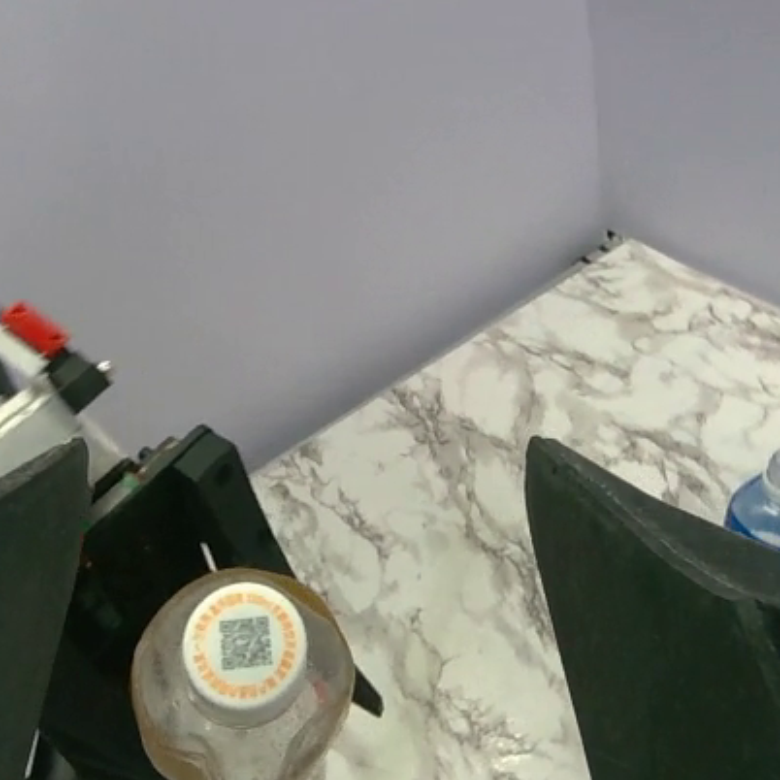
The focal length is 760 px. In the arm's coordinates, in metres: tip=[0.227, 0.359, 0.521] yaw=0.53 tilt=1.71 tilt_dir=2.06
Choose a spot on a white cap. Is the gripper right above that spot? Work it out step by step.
White cap: at (243, 643)
Where the gripper would land: below the image
Gap right in the image: about -0.030 m
Gap up in the image: about -0.009 m, after correcting for the viewing angle (in raw pixels, the point is above the landing spot)
Image right, in the arm's axes = (cos(yaw), sin(yaw)) = (cos(0.53), sin(0.53)) = (0.863, 0.506)
Image up, in the arm's axes = (-sin(yaw), cos(yaw)) = (-0.506, 0.863)
Move = gap right * image right + gap up * image up = -0.030 * (0.863, 0.506) + (-0.009) * (-0.506, 0.863) = (-0.021, -0.023) m
Target = tip + move = (0.227, 0.359) + (-0.021, -0.023) = (0.206, 0.336) m
Distance to move = sqrt((-0.021)^2 + (-0.023)^2) = 0.031 m
Lined up (within 0.02 m)? 0.031 >= 0.02, so no
